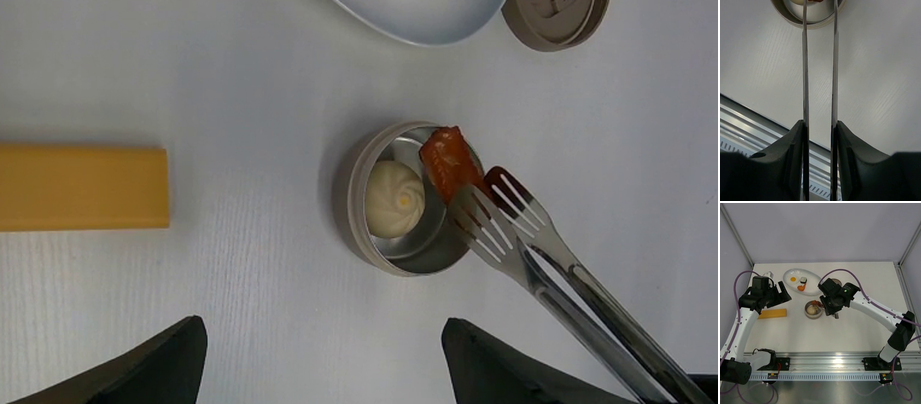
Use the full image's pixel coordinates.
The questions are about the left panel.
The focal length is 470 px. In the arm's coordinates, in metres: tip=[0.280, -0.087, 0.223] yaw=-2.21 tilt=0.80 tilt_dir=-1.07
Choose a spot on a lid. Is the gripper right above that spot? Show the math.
Lid: pixel (555, 3)
Going straight down, the gripper lands at: (214, 250)
Gap right in the image ≈ 0.303 m
Gap up in the image ≈ 0.214 m
Image right, in the arm's axes = (cos(yaw), sin(yaw)) = (cos(-2.21), sin(-2.21)) = (-0.597, -0.803)
Image up, in the arm's axes = (-sin(yaw), cos(yaw)) = (0.803, -0.597)
Move = gap right · image right + gap up · image up = 0.303 · (-0.597, -0.803) + 0.214 · (0.803, -0.597) = (-0.009, -0.371) m
Goal = tip + move = (0.280, -0.087) + (-0.009, -0.371) = (0.271, -0.458) m
Distance to move = √((-0.009)² + (-0.371)²) = 0.371 m
Lined up (within 0.02 m)? 0.371 ≥ 0.02, so no
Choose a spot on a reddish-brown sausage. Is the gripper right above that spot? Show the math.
Reddish-brown sausage: pixel (450, 163)
Going straight down, the gripper lands at: (214, 250)
Gap right in the image ≈ 0.151 m
Gap up in the image ≈ 0.064 m
Image right, in the arm's axes = (cos(yaw), sin(yaw)) = (cos(-2.21), sin(-2.21)) = (-0.597, -0.803)
Image up, in the arm's axes = (-sin(yaw), cos(yaw)) = (0.803, -0.597)
Move = gap right · image right + gap up · image up = 0.151 · (-0.597, -0.803) + 0.064 · (0.803, -0.597) = (-0.039, -0.159) m
Goal = tip + move = (0.280, -0.087) + (-0.039, -0.159) = (0.241, -0.246) m
Distance to move = √((-0.039)² + (-0.159)²) = 0.164 m
Lined up (within 0.02 m)? 0.164 ≥ 0.02, so no
